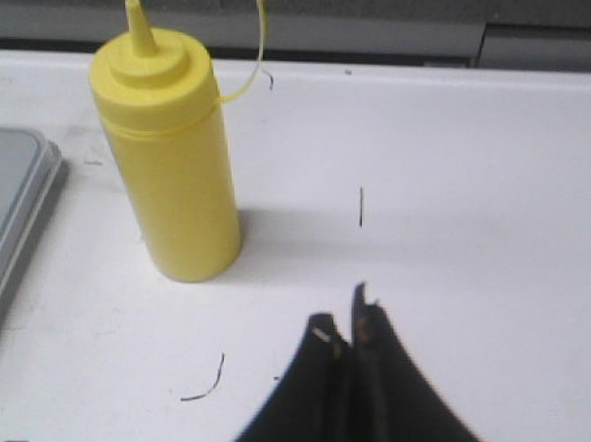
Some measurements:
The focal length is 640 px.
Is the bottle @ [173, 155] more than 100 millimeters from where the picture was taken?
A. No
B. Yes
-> B. Yes
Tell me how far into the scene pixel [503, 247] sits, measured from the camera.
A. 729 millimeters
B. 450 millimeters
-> B. 450 millimeters
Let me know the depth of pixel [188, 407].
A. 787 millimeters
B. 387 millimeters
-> B. 387 millimeters
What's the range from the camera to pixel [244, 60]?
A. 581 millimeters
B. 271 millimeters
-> A. 581 millimeters
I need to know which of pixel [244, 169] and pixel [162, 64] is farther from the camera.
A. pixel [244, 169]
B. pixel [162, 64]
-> A. pixel [244, 169]
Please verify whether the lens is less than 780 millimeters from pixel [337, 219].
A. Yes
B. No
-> A. Yes
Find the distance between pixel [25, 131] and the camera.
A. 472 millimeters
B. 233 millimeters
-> A. 472 millimeters
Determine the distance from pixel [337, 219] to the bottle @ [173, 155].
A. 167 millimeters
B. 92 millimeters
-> A. 167 millimeters
